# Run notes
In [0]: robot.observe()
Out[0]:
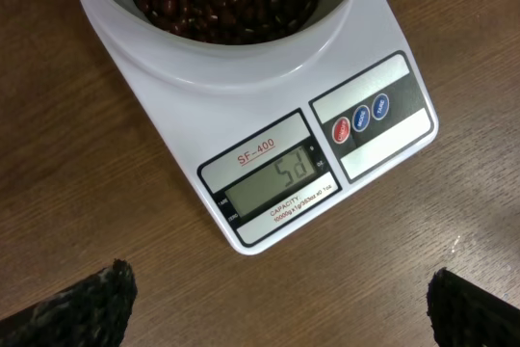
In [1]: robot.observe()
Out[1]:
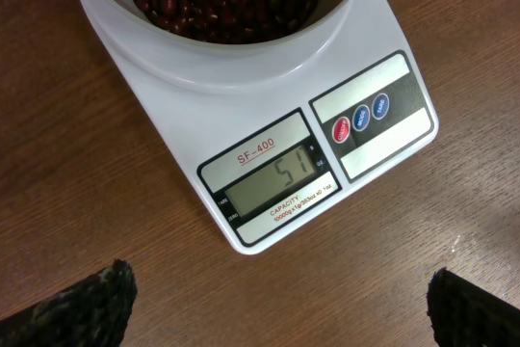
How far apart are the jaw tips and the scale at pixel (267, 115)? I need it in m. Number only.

0.103

